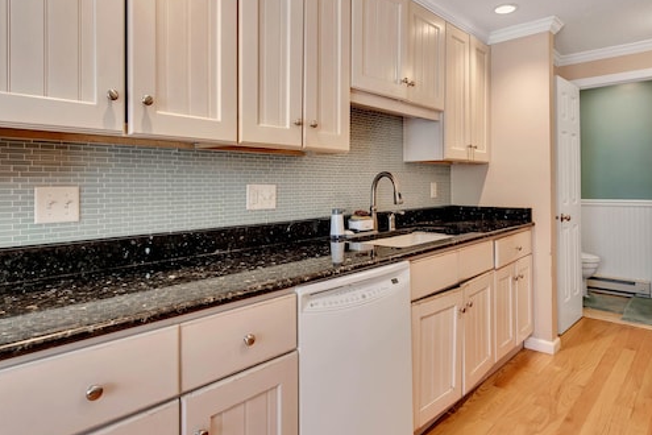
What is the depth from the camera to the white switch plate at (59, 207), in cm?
131.1
